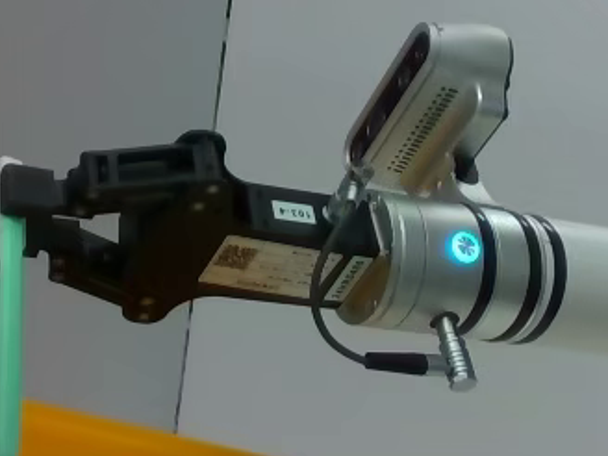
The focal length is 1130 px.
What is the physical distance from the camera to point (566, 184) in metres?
0.867

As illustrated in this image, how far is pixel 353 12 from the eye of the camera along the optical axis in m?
0.924

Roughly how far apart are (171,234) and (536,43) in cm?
52.3

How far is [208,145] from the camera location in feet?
1.381

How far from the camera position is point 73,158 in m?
0.770

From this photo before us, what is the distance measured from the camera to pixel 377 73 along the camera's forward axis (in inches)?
36.09

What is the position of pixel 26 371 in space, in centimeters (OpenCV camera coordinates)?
(-18.5, 9.6, 74.7)

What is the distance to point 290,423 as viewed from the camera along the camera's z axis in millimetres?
928

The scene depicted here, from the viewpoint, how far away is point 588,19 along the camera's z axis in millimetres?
866

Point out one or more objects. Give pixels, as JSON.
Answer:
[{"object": "slim green art knife", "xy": [2, 336]}]

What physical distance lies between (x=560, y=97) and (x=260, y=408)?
34.7 cm

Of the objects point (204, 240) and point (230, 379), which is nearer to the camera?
point (204, 240)

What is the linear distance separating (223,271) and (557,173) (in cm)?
47.6

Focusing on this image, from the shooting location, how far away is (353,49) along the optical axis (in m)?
0.923

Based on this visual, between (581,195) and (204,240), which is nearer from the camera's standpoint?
(204,240)

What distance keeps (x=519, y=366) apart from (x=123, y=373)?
305 millimetres

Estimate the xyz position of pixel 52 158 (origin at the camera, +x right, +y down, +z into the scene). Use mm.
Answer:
(-167, -46, 747)
